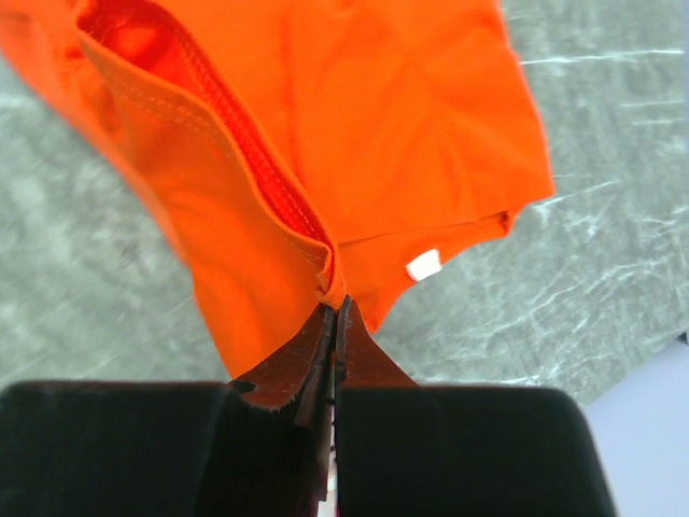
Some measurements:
How much distance separates the camera from the point at <573, 67>, in centimeters?

Approximately 34.8cm.

How much distance separates the camera from the point at <381, 143>, in centimeters?

Approximately 28.9cm.

How much distance separates the camera from the point at <497, 381>, in centimeters?

Approximately 40.5cm.

How much distance separates the camera from the point at <86, 232>, in centimeters?

Approximately 24.0cm.

How much distance separates the camera from the point at <29, 175>, in centimeters?

Approximately 22.3cm.

How much distance separates the camera from the point at <464, 291>, in centimeters?

Approximately 36.1cm.

I need to know if the point at <338, 338> is closer than 5cm to the camera.

no

